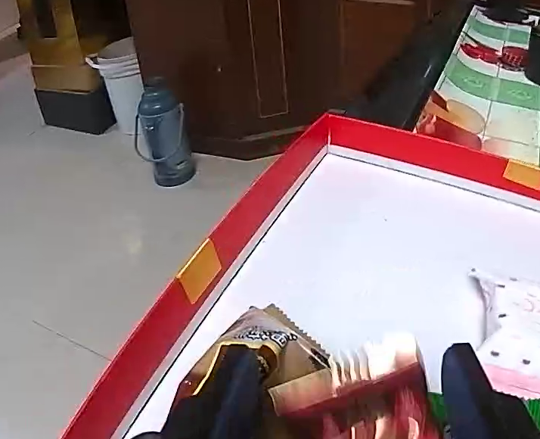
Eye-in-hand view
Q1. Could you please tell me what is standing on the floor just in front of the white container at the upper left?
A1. It is a blue-grey flask-like jug with a handle.

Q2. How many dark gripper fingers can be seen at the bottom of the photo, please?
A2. Two dark gripper fingers can be seen.

Q3. What's the depth of the red tray at (410, 145) in this frame? In centimeters, please. Use a full sentence.
A3. By my estimate, the red tray at (410, 145) is 26.3cm from the camera.

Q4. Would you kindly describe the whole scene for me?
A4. A shallow white box with a red rim fills much of the view, with several packaged items inside it and the dark gripper fingers at the bottom edge. Beyond it are a pale tiled floor, dark brown wooden furniture, a white bucket and a blue-grey jug. A surface with a green and white covering is visible at the upper right.

